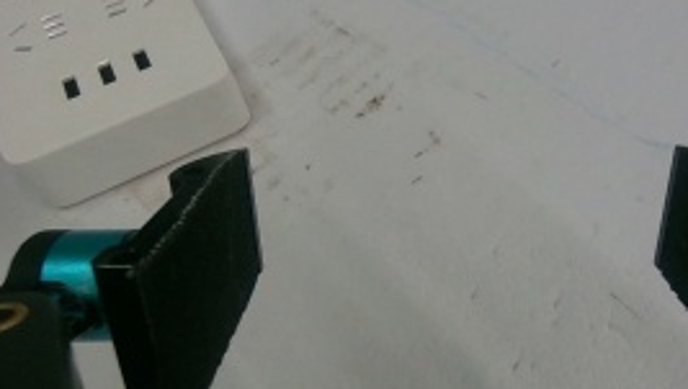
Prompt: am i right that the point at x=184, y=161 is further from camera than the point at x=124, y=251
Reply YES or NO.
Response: YES

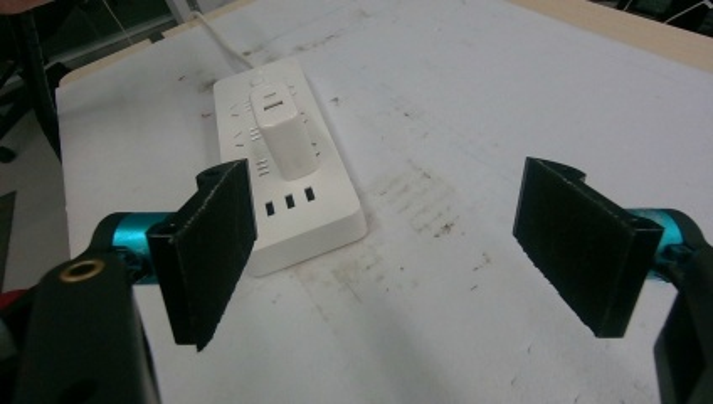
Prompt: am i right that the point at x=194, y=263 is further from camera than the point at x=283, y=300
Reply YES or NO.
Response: NO

